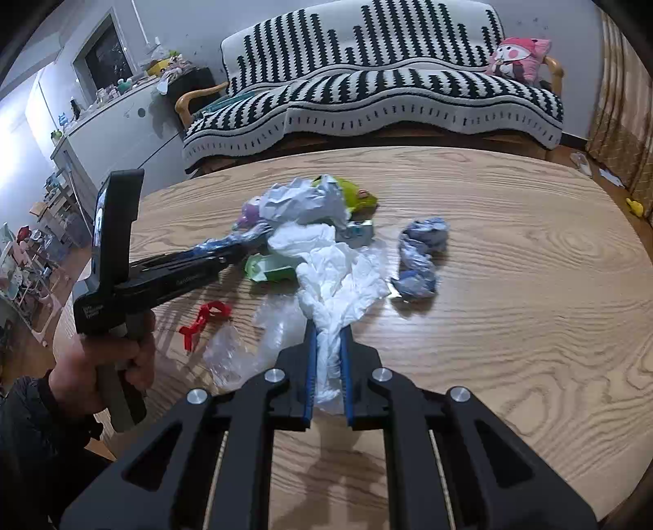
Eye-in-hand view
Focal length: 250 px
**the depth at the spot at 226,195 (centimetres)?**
39.7

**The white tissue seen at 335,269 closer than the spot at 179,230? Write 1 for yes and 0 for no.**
1

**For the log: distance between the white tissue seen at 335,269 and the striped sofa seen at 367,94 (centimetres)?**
80.2

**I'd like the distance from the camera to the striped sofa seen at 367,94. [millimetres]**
675

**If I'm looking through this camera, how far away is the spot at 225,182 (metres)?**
0.432

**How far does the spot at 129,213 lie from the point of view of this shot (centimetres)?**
12.8

